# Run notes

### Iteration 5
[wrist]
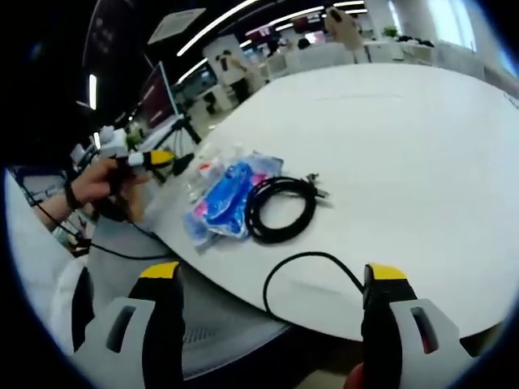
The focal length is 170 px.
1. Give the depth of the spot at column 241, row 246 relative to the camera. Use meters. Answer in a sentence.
The depth is 0.239 m.
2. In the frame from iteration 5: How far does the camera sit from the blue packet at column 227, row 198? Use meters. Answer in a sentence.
It's 0.267 m away.

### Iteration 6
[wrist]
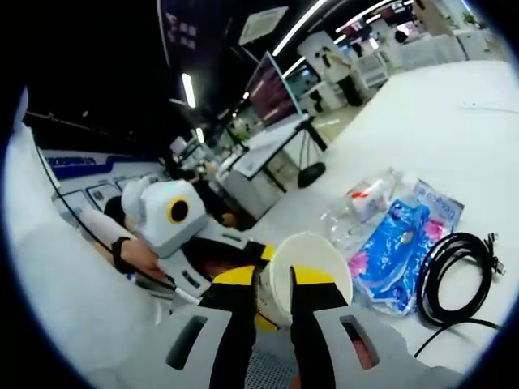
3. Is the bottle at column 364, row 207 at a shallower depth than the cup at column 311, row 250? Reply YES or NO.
NO
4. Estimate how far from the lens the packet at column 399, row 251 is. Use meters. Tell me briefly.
About 0.146 m from the camera.
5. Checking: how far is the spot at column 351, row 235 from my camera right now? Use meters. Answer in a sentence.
Its depth is about 0.251 m.

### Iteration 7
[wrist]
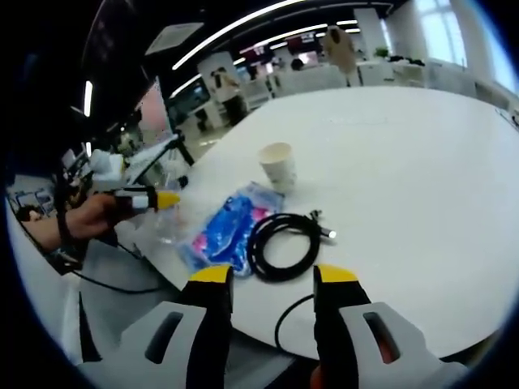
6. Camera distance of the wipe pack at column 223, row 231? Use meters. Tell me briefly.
Roughly 0.271 m from the viewpoint.
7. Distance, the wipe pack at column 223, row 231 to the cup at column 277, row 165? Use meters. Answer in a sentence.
They're about 0.140 m apart.
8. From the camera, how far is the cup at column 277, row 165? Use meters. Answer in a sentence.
It's 0.280 m away.
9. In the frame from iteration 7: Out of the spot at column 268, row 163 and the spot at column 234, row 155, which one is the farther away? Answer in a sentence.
The spot at column 234, row 155 is further away.
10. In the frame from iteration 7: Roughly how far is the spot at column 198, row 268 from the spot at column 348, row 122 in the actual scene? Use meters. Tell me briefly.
Straight line: 0.546 m.
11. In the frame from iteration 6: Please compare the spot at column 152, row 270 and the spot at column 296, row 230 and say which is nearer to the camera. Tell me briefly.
Should be the spot at column 152, row 270.
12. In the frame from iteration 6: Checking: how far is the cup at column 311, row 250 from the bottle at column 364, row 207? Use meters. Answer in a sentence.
I'd say 0.160 m.
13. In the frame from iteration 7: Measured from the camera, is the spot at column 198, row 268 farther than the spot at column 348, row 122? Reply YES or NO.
NO
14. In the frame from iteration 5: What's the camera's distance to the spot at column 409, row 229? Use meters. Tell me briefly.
Looks like 0.148 m.
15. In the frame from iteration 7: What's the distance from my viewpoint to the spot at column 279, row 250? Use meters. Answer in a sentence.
It's roughly 0.243 m from the lens.
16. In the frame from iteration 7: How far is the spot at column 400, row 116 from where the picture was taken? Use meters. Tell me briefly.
Roughly 0.398 m from the viewpoint.
